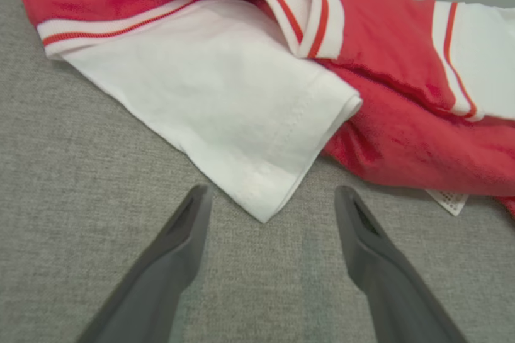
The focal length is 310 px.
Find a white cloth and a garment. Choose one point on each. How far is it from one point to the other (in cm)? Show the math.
White cloth: at (247, 106), depth: about 12.5 cm
Garment: at (466, 126), depth: about 14.0 cm
Difference across the image: about 10.1 cm
Depth difference = 14.0 - 12.5 = 1.5 cm
Distance = sqrt(difference across the image^2 + depth difference^2) = sqrt(10.1^2 + 1.5^2) = 10.2 cm
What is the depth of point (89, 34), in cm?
13.5
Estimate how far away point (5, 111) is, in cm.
12.4
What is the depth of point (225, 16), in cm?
14.2
